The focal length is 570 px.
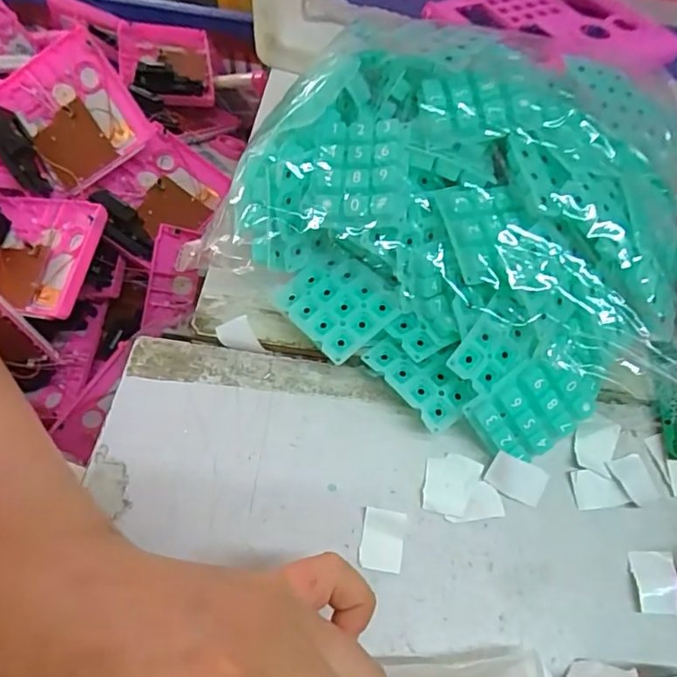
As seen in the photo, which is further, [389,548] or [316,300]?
[316,300]

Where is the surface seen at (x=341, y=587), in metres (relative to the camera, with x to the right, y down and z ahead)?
(0.001, 0.092, 0.206)

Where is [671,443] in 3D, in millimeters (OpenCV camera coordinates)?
(179, 56, 300)

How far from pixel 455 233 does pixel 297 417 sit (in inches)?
4.98

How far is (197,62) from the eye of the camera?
0.903 metres

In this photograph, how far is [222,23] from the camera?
3.211ft

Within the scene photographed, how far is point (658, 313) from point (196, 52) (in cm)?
84.8

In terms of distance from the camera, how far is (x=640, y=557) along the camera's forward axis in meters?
0.274

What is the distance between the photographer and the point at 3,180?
2.184 ft

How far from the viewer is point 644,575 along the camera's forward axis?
0.884ft

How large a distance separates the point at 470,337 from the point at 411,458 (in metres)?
0.071

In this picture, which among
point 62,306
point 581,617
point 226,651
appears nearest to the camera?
point 226,651

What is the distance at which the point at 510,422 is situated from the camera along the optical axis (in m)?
0.283

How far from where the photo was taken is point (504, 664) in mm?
226

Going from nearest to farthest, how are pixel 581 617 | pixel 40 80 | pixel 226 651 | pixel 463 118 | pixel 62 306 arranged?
pixel 226 651 → pixel 581 617 → pixel 463 118 → pixel 62 306 → pixel 40 80

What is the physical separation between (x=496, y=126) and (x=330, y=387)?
0.530 ft

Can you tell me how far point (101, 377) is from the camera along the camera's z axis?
61.5 centimetres

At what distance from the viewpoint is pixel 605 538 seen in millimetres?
279

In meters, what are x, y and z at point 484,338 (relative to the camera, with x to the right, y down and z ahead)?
(0.074, 0.000, 0.286)

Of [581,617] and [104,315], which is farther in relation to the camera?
[104,315]

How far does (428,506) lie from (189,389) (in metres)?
0.143

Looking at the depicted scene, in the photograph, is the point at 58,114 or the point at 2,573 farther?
the point at 58,114

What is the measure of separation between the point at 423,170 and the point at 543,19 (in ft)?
0.852
